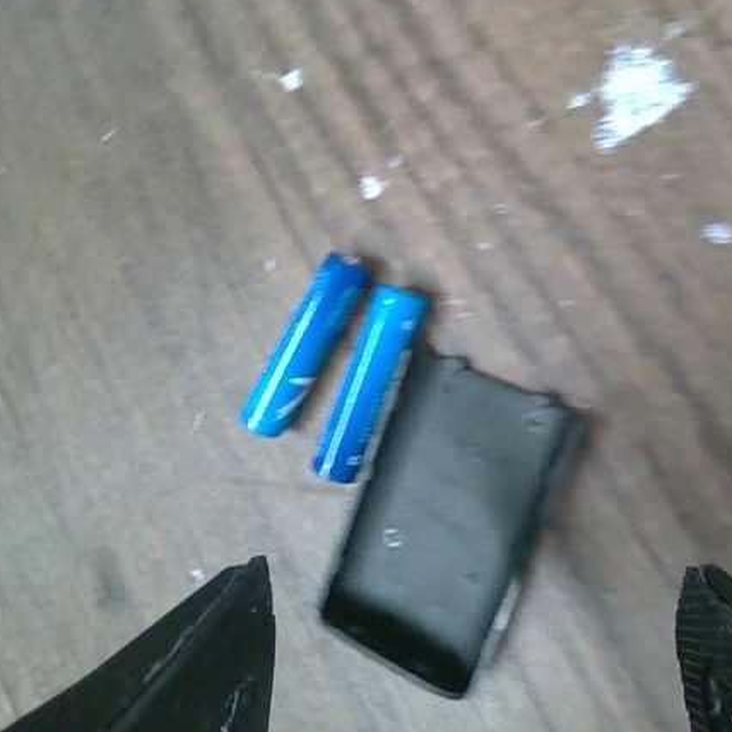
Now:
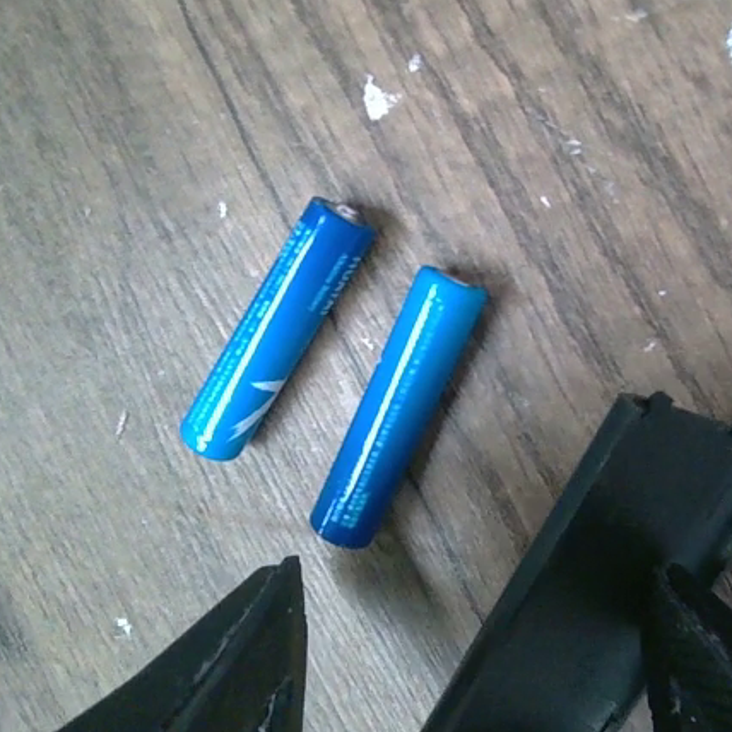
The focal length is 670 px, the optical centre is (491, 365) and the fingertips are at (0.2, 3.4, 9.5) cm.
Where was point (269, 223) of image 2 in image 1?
[300, 272]
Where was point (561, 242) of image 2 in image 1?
[495, 272]
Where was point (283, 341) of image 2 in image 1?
[309, 349]
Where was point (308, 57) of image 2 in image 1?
[327, 161]
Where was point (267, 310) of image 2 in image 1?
[296, 328]
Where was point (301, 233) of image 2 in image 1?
[319, 275]
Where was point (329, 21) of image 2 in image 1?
[339, 137]
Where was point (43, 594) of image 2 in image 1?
[139, 555]
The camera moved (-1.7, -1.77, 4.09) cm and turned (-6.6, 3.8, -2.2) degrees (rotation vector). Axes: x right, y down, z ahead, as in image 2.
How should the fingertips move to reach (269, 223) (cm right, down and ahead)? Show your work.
Match in image 1: (300, 272)
Lens distortion: small
Without the rotation = (300, 272) rotated by (6.6, -3.8, 2.2) degrees = (251, 180)
Parallax in y = 180 - 223 = -43 px
Pixels from centre = 180 - 365 = -185 px
Depth = (focal length * move down - pixels from centre * move ahead) / parallax = (670 * (-1.77) - (-185) * 4.09) / (-43) = (-1185.9 - (-756.65)) / (-43) = -429.25 / (-43) = 10.0 cm
Right of the camera = (x - centre x) * depth / focal length = (269 - 491) * 10.0 / 670 = -3.3 cm
Down from the camera = (y - centre y) * depth / focal length = (223 - 365) * 10.0 / 670 = -2.1 cm
Offset = (right, down, depth) - fingertips = (-3.3, -2.1, 10.0) - (0.2, 3.4, 9.5) = (-3.5, -5.5, 0.5) cm
Between the fingers? no
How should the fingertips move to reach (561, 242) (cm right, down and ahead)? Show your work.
Match in image 1: (495, 272)
Lens distortion: small
Without the rotation = (495, 272) rotated by (6.6, -3.8, 2.2) degrees = (455, 191)
Parallax in x = 455 - 561 = -106 px
Pixels from centre = 455 - 491 = -36 px
Depth = (focal length * move right - pixels from centre * move ahead) / parallax = (670 * (-1.7) - (-36) * 4.09) / (-106) = (-1139 - (-147.24)) / (-106) = -991.76 / (-106) = 9.4 cm
Right of the camera = (x - centre x) * depth / focal length = (561 - 491) * 9.4 / 670 = 1.0 cm
Down from the camera = (y - centre y) * depth / focal length = (242 - 365) * 9.4 / 670 = -1.7 cm
Offset = (right, down, depth) - fingertips = (1.0, -1.7, 9.4) - (0.2, 3.4, 9.5) = (0.8, -5.1, -0.1) cm
Between the fingers? no
